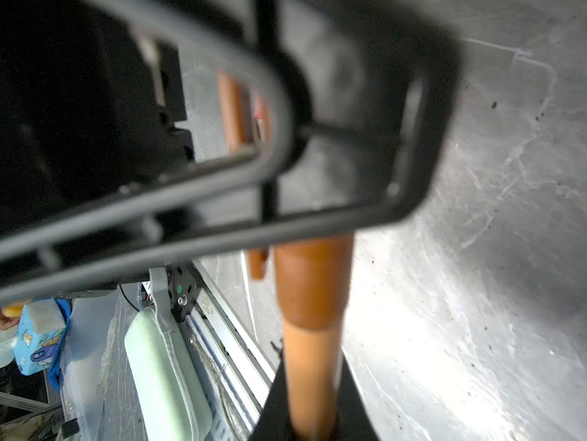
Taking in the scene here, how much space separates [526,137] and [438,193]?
6.0 centimetres

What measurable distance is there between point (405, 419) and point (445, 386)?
41 millimetres

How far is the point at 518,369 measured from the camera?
0.146 m

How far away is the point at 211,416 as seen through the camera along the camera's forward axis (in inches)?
12.17

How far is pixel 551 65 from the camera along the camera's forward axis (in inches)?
5.58

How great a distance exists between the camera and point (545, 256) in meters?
0.140

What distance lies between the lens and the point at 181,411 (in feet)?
0.965

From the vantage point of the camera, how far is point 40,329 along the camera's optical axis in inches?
24.88

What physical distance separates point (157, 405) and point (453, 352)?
0.321 meters

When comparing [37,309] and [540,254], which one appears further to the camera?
[37,309]

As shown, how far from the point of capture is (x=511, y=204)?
0.496ft

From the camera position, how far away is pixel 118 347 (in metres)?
0.486

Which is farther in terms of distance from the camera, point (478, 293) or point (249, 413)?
point (249, 413)

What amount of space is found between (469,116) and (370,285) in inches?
5.56

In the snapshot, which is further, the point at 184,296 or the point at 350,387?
the point at 184,296

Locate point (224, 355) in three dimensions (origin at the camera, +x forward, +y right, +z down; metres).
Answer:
(0.314, -0.082, 0.154)

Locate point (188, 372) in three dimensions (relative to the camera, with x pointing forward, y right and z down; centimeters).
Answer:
(32.5, -12.8, 17.6)
